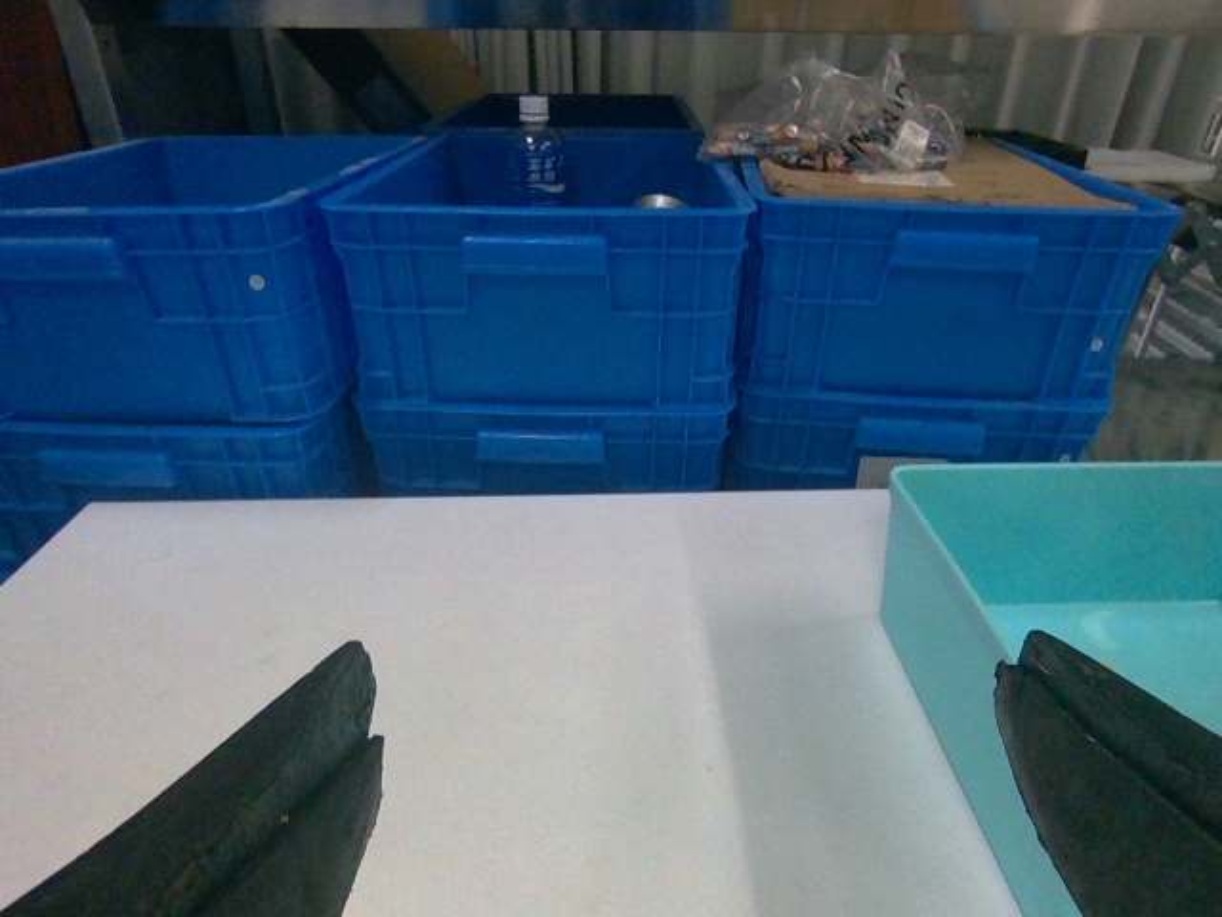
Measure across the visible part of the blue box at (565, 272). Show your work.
Physical span: about 28.6 cm
Opposite edges: (346, 272), (737, 272)
Span in the image = 737 - 346 = 391 px
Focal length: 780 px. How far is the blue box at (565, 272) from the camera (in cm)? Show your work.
Distance from the camera = focal length * physical span / span in the image = 780 * 28.6 / 391 = 57.1 cm
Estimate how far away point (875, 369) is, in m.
0.64
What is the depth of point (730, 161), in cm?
73.8
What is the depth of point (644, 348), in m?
0.59
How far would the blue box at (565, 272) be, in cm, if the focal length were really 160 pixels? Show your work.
Distance from the camera = focal length * physical span / span in the image = 160 * 28.6 / 391 = 11.7 cm
